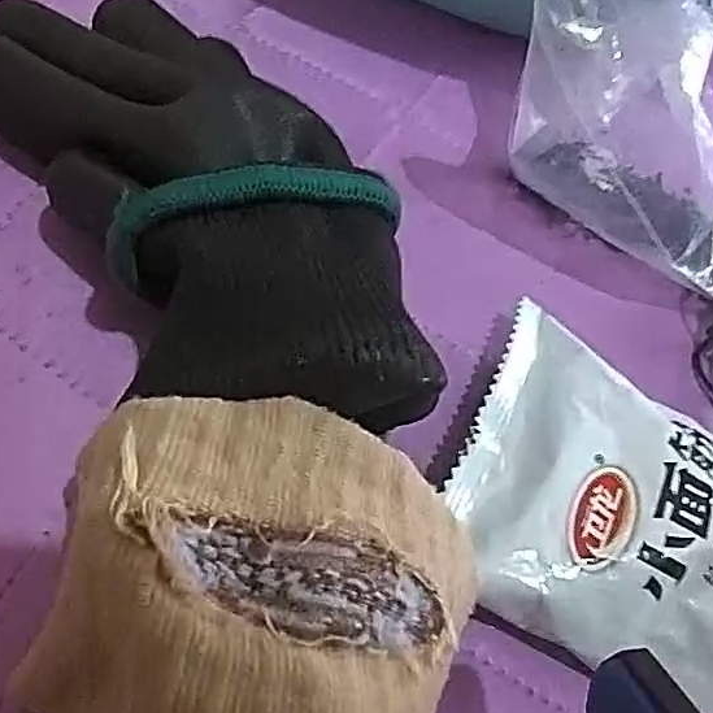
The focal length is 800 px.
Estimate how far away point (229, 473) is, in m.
0.122
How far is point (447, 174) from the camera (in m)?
0.204
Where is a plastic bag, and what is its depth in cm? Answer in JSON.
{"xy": [621, 138], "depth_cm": 15.2}
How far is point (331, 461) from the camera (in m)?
0.127
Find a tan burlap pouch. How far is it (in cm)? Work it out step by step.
Location: (260, 612)
Edge pixels: (64, 568), (443, 684)
Span in the image = √((443 − 64)² + (684 − 568)²) = 396 px
Actual span ≈ 5.9 cm
Distance from the camera = focal length × actual span / span in the image = 800 × 5.9 / 396 = 11.9 cm
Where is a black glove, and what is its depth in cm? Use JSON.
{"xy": [216, 190], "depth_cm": 13.5}
